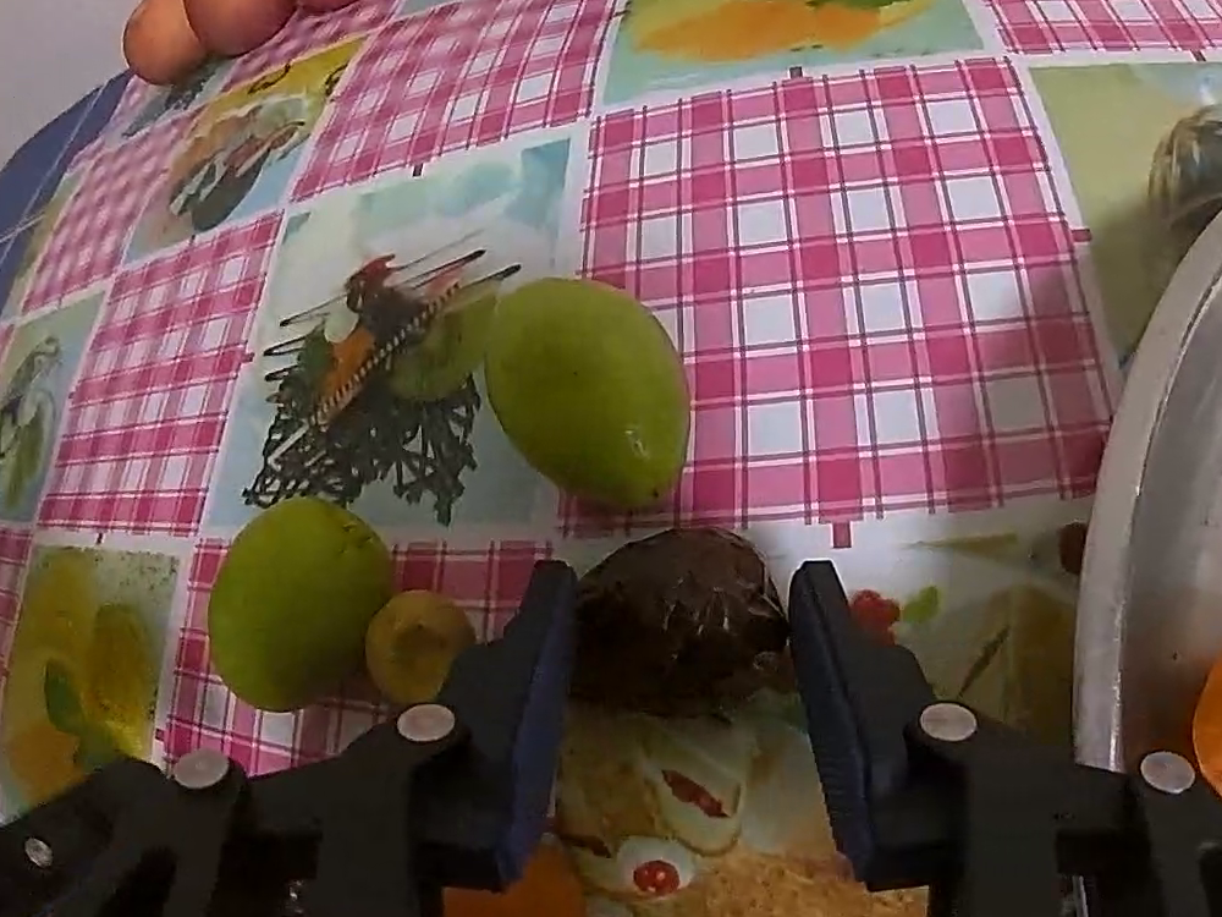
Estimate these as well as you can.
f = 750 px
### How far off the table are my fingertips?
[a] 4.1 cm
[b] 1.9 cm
[b] 1.9 cm

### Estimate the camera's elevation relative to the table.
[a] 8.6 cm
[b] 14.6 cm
[b] 14.6 cm

